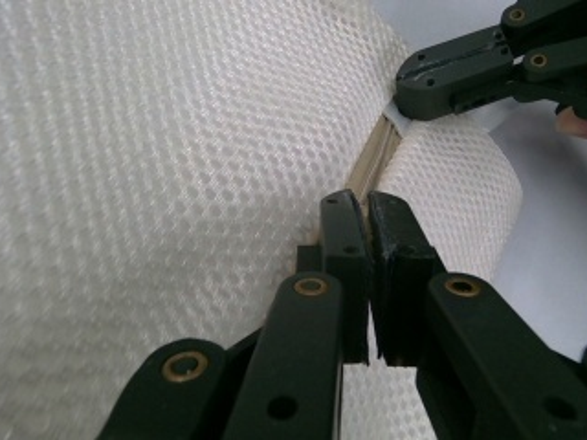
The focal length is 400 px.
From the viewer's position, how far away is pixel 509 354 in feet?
0.179

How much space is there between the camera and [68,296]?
97mm

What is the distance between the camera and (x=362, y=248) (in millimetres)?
84

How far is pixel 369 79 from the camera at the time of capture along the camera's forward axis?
0.500 feet

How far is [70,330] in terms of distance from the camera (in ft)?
0.314

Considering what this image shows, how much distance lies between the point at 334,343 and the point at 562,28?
14.9 centimetres

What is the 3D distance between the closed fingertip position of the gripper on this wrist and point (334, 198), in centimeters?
1.0

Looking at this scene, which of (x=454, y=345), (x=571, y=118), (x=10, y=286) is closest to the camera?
(x=454, y=345)

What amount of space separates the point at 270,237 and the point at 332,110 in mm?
53

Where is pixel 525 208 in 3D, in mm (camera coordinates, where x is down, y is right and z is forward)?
(-6, 118, 194)

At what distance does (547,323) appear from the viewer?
0.184m

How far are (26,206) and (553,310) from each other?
0.218 metres

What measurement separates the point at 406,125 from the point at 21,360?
14.3 centimetres

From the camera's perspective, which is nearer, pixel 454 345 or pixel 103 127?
pixel 454 345

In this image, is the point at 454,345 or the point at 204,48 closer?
the point at 454,345

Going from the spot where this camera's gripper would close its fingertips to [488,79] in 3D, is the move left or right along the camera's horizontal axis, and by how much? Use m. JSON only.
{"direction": "right", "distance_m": 0.052}

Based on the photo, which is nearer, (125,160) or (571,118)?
(125,160)

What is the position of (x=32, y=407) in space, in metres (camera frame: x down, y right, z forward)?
(0.041, -0.057, 0.090)

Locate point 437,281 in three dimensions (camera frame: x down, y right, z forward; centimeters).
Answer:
(1.2, 2.7, 7.3)

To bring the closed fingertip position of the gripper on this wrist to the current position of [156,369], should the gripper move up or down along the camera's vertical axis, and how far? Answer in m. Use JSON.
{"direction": "down", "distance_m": 0.020}

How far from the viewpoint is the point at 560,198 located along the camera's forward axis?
0.212 metres

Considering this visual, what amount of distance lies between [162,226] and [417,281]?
0.068m

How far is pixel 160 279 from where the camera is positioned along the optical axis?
10.7 centimetres

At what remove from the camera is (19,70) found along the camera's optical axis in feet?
0.331

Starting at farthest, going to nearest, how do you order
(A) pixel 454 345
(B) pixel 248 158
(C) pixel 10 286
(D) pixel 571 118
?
(D) pixel 571 118, (B) pixel 248 158, (C) pixel 10 286, (A) pixel 454 345

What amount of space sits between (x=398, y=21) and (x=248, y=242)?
0.124 m

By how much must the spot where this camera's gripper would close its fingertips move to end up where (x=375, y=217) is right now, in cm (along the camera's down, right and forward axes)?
(-0.3, 0.3, -1.2)
